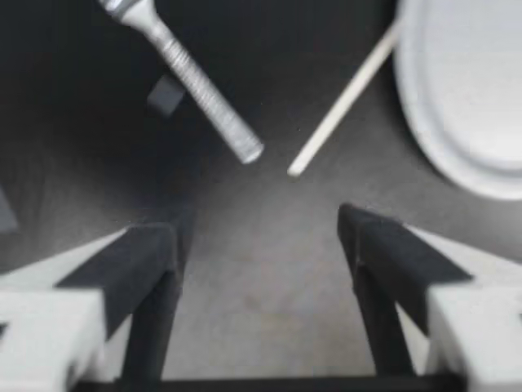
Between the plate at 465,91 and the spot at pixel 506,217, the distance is 12.9 centimetres.
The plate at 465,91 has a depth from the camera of 42.2 centimetres.
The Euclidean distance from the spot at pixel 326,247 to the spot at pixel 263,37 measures 17.0 centimetres.
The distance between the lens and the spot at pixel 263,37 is 36.9 centimetres.
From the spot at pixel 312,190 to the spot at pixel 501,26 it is 20.4 centimetres.
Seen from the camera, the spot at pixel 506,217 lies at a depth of 47.2 centimetres.
